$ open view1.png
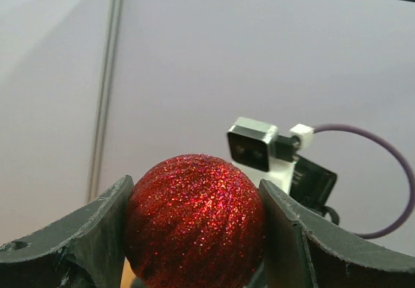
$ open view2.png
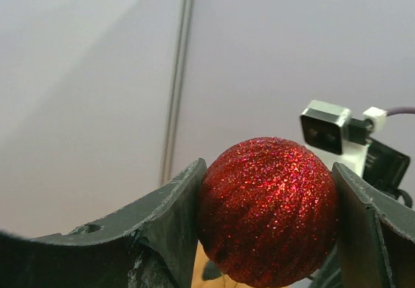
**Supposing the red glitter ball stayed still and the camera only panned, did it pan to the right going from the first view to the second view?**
no

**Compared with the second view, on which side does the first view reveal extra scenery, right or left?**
right

